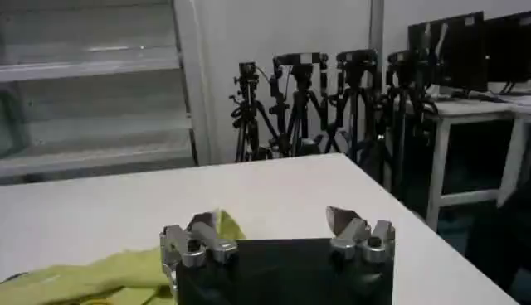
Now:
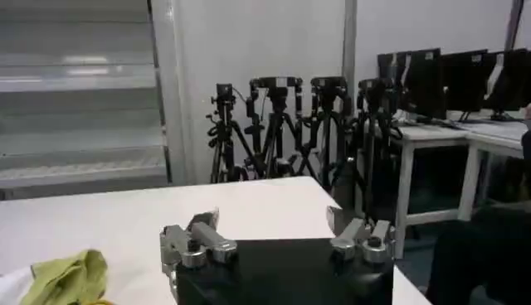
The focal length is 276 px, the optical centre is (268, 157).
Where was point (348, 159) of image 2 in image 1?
[378, 137]
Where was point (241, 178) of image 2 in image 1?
[266, 159]
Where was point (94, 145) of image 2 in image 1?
[122, 130]
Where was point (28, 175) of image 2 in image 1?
[63, 159]
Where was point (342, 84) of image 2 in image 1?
[371, 57]
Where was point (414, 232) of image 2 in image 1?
[447, 214]
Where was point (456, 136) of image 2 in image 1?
[499, 109]
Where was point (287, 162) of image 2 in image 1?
[313, 141]
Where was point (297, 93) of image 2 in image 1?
[322, 70]
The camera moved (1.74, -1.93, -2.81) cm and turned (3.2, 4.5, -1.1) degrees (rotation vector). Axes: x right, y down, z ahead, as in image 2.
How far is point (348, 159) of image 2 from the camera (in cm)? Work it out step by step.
Match in image 1: (378, 137)
Lens distortion: small
With the camera's turn undone = (378, 137) rotated by (-3.2, -4.5, 1.1) degrees = (354, 155)
Parallax in x = 354 - 348 = 6 px, too small to triangulate
Depth by eye ~ 133.2 cm
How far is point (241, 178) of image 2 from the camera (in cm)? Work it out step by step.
Match in image 1: (266, 159)
Lens distortion: small
With the camera's turn undone = (266, 159) rotated by (-3.2, -4.5, 1.1) degrees = (244, 174)
Parallax in y = 174 - 178 = -4 px, too small to triangulate
Depth by eye ~ 130.2 cm
